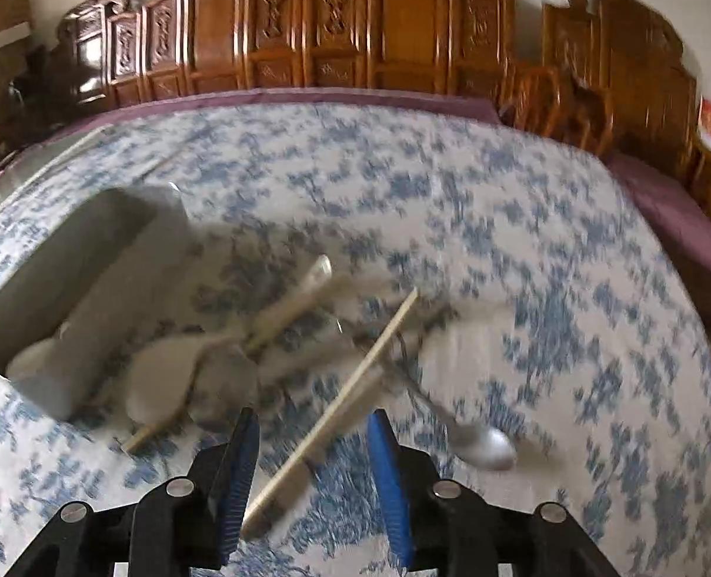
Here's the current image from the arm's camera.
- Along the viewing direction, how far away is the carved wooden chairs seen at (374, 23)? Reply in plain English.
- About 98.7 centimetres.
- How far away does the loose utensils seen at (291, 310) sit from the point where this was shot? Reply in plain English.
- Close to 24.9 centimetres.
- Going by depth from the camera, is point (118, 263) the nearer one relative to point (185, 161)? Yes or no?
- Yes.
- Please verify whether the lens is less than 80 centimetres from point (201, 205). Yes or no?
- Yes.
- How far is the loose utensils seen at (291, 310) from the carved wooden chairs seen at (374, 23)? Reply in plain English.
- roughly 118.5 centimetres
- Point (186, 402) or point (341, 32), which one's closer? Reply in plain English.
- Point (186, 402).
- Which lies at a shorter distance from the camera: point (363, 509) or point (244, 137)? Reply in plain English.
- Point (363, 509), by the look of it.
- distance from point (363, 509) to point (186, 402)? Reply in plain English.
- Close to 12.1 centimetres.
